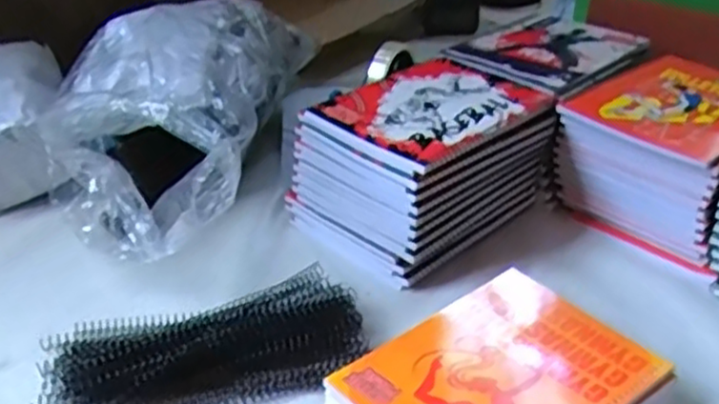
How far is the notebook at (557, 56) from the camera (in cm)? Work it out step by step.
Edges: (442, 51), (648, 40)
Real size ≈ 22.8 cm
Apparent size = √((648 - 442)² + (51 - 40)²) = 206 px
Focal length ≈ 730 px
Distance from the camera = focal length · real size / apparent size = 730 · 22.8 / 206 = 80.8 cm
